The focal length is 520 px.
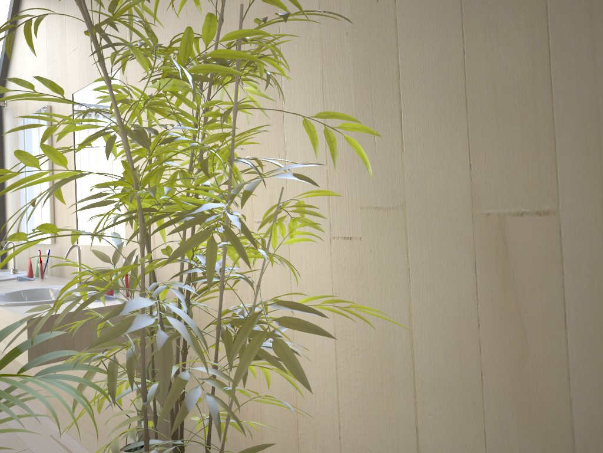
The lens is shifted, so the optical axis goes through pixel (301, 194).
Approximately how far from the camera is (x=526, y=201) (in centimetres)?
107

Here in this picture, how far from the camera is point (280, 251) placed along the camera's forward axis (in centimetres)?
165

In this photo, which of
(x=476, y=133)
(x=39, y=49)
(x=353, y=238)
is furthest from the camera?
(x=39, y=49)

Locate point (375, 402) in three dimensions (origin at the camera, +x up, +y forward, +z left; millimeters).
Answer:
(-543, 1366, -194)

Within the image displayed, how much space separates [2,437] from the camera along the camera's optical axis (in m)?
2.74

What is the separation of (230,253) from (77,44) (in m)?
2.20

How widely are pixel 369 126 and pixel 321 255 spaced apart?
40cm

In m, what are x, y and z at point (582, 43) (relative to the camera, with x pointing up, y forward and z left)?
(0.28, 0.98, -0.53)

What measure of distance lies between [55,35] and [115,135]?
8.30 ft

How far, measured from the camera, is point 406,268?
1.29 metres

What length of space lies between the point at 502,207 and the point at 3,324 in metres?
1.99

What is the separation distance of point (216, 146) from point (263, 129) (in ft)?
2.72

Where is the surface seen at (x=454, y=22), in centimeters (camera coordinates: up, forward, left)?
(39, 118, -35)

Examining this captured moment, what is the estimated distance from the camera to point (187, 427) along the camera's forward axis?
2087 millimetres

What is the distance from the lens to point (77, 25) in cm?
292

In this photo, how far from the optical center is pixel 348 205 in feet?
4.68

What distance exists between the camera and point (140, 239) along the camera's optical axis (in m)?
0.92

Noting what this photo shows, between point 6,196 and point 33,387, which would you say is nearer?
point 33,387

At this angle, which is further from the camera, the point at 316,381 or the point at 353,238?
the point at 316,381

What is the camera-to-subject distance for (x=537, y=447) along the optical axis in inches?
41.6

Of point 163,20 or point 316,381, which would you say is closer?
point 316,381

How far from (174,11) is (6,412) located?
1.75 m

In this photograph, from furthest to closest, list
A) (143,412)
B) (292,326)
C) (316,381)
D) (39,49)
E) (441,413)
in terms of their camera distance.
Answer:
(39,49) → (316,381) → (441,413) → (143,412) → (292,326)
